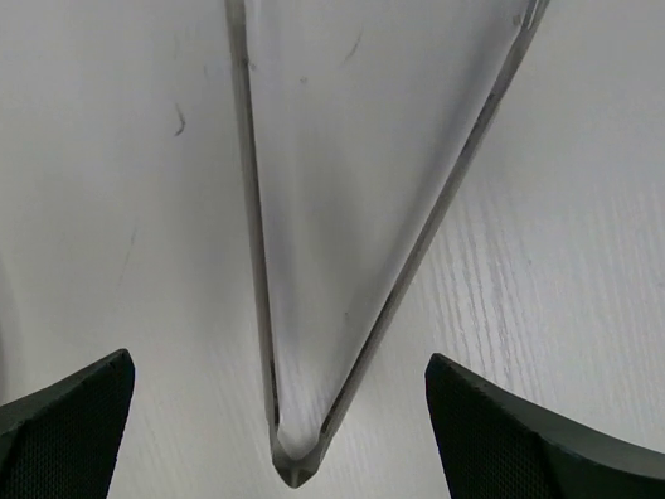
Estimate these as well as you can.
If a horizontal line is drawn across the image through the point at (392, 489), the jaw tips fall above it.
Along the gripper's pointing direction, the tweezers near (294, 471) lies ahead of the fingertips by 1.3 centimetres.
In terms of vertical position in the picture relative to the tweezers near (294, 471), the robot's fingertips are further up.
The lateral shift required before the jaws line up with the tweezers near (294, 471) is 0.7 centimetres right.
